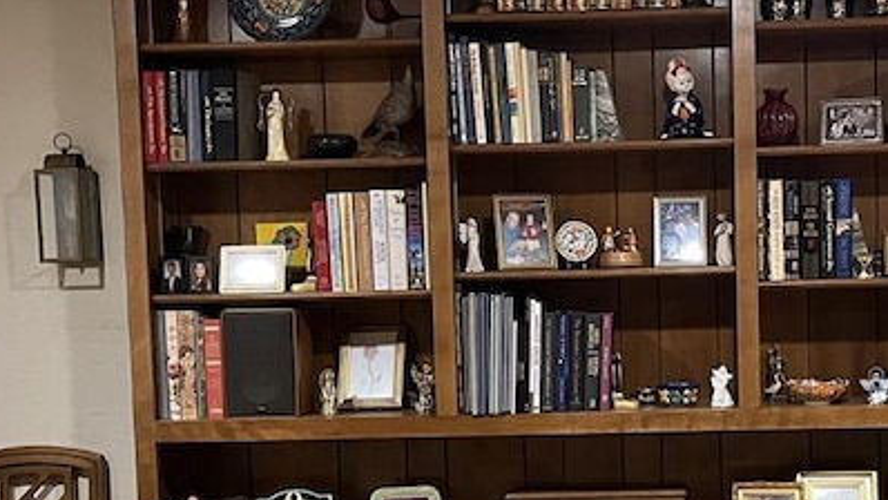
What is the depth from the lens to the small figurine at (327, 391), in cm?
348.8
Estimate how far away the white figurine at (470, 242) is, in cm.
343.2
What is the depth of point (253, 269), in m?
3.48
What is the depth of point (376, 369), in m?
3.54
